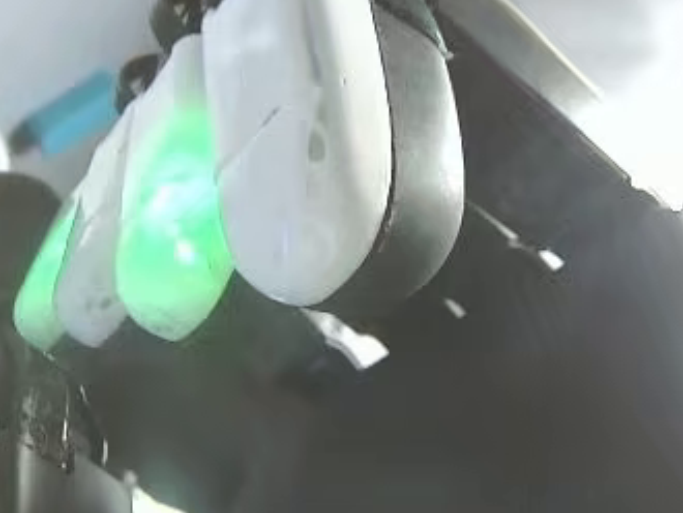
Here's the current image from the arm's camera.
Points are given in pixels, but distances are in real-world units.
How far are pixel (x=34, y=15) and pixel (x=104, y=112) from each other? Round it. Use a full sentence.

Pixel (x=104, y=112) lies at a distance from pixel (x=34, y=15) of about 11 cm.

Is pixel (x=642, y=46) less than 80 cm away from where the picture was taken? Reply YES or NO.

YES

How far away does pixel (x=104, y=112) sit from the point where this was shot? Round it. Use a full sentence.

Measured from the camera, pixel (x=104, y=112) is 43 cm away.

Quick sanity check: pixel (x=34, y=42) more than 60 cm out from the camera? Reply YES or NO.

NO

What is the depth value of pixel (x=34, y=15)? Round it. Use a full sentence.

Pixel (x=34, y=15) sits 32 cm from the camera.

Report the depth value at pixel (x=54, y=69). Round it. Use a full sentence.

The depth at pixel (x=54, y=69) is 37 cm.

